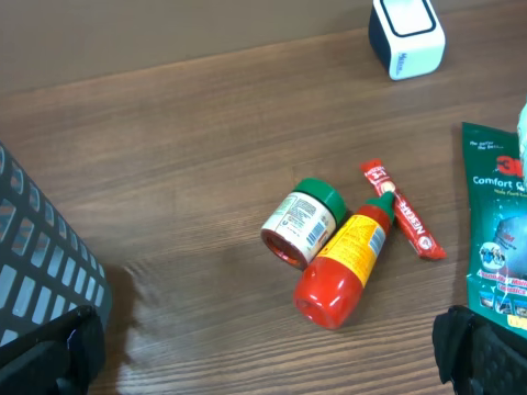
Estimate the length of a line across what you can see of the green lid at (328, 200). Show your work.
Physical size ≈ 6.2 cm
Edge pixels: (302, 181), (345, 213)
Size in the image = √((345 - 302)² + (213 - 181)²) = 54 px
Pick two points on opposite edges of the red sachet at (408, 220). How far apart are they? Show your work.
Physical size ≈ 14.9 cm
Edge pixels: (367, 163), (436, 259)
Size in the image = √((436 - 367)² + (259 - 163)²) = 118 px
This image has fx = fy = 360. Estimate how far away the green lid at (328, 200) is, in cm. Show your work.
Distance = focal length × physical size / size in the image = 360 × 6.2 / 54 = 41.3 cm
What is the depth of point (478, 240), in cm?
40.4
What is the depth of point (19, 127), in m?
0.570
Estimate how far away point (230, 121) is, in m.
0.546
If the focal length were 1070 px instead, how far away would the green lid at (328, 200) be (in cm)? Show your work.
Distance = focal length × physical size / size in the image = 1070 × 6.2 / 54 = 122.9 cm
